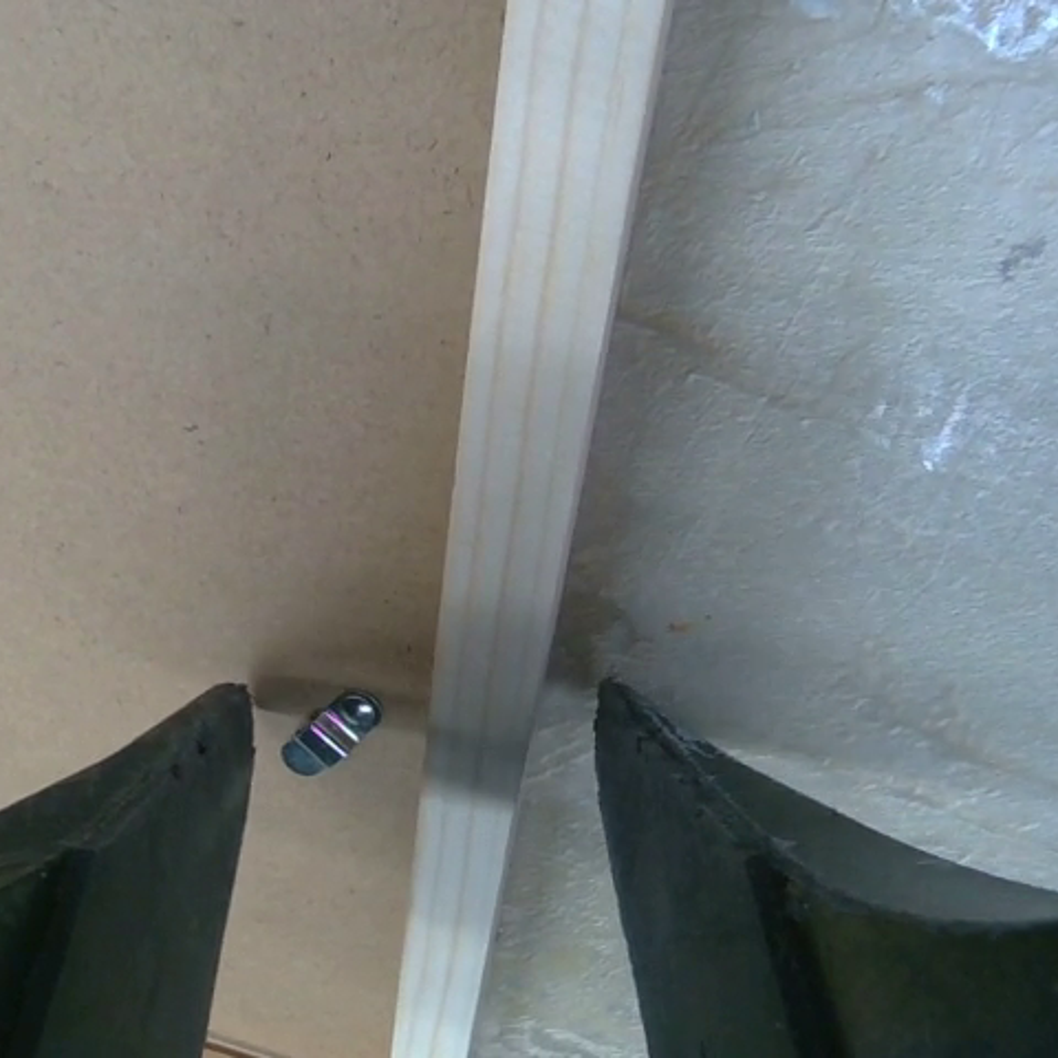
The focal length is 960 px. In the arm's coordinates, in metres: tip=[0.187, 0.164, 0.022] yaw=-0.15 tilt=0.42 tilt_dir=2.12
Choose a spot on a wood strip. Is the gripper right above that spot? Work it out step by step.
Wood strip: pixel (580, 65)
Going straight down, the gripper lands at: (420, 711)
Error right in the image ≈ 0.018 m
Error up in the image ≈ 0.090 m
Image right, in the arm's axes = (cos(yaw), sin(yaw)) = (cos(-0.15), sin(-0.15)) = (0.989, -0.149)
Image up, in the arm's axes = (-sin(yaw), cos(yaw)) = (0.149, 0.989)
Move = error right × image right + error up × image up = 0.018 × (0.989, -0.149) + 0.090 × (0.149, 0.989) = (0.031, 0.086) m
Target = tip + move = (0.187, 0.164) + (0.031, 0.086) = (0.218, 0.250) m
Distance to move = √(0.031² + 0.086²) = 0.091 m
Lined up (within 0.02 m)? 0.091 ≥ 0.02, so no
